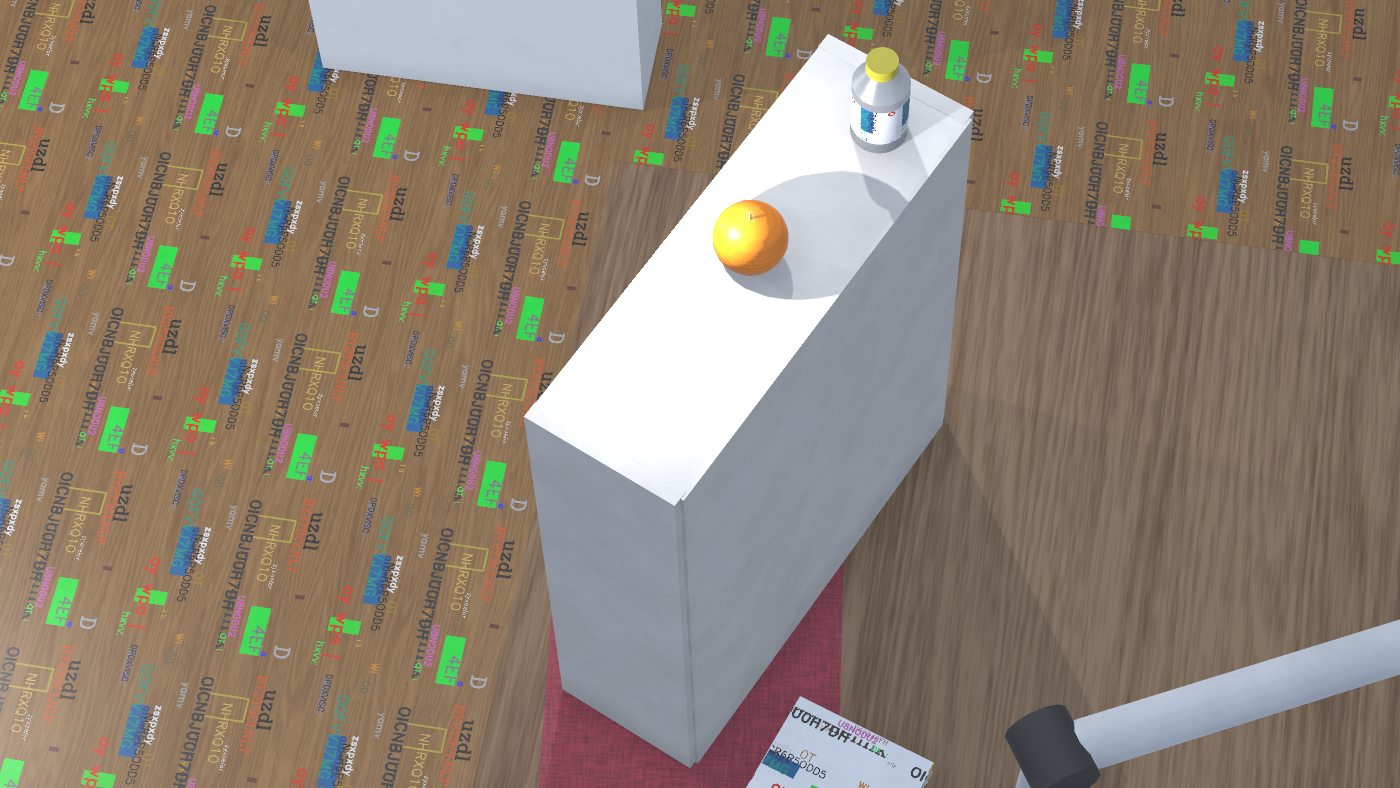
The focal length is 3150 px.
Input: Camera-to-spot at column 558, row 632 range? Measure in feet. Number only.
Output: 10.5
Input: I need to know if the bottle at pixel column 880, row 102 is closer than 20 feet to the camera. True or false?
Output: True
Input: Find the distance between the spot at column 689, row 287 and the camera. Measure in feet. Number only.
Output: 9.4
